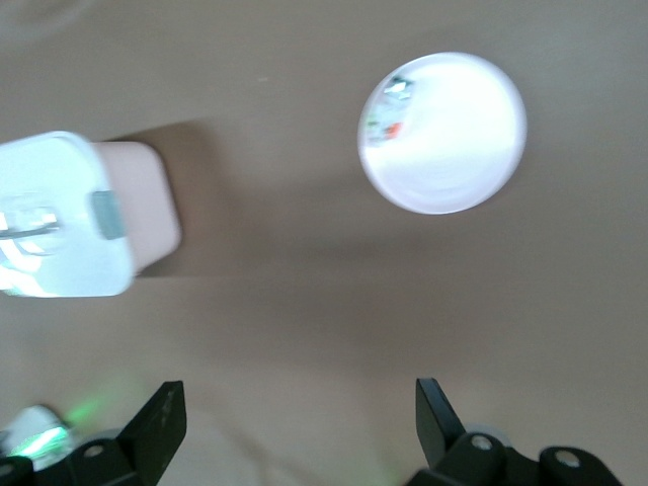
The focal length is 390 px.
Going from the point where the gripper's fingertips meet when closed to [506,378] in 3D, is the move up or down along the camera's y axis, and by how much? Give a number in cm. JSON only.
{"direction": "down", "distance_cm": 12.4}

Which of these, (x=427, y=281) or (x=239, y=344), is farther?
(x=239, y=344)

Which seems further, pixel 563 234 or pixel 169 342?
pixel 169 342

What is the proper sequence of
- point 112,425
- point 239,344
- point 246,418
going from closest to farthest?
point 239,344 → point 246,418 → point 112,425

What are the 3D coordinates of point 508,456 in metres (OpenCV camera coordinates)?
(0.047, 0.055, 0.100)

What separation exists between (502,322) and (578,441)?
0.196 meters

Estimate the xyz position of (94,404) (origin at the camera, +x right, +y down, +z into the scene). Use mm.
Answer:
(-578, 399, 968)

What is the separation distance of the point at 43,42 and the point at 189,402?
2.386 ft

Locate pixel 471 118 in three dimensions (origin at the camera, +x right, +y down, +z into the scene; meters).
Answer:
(0.168, -0.145, 0.451)

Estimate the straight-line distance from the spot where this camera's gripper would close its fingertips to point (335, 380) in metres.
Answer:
0.514

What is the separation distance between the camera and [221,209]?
0.634 metres

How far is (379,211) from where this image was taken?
53.3 centimetres

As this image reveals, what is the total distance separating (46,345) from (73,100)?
0.636 meters

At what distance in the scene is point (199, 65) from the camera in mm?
570

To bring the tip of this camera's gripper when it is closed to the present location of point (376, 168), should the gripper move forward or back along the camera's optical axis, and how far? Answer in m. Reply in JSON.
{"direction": "forward", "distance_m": 0.340}

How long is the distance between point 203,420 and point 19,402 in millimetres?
701

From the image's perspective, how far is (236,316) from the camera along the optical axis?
0.692 metres

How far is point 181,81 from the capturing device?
0.590 metres

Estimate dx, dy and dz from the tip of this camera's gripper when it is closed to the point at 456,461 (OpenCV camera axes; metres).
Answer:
(0.043, -0.005, -0.066)

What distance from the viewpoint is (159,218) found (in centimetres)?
62.4

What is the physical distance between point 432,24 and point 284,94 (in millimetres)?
207

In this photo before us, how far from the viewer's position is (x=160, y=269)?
73.1cm

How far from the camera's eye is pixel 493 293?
1.660 feet

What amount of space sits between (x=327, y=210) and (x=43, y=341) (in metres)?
0.874

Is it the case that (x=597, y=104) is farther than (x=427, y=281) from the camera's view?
No

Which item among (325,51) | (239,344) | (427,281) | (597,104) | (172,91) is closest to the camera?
(597,104)

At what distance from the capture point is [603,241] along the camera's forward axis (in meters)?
0.440
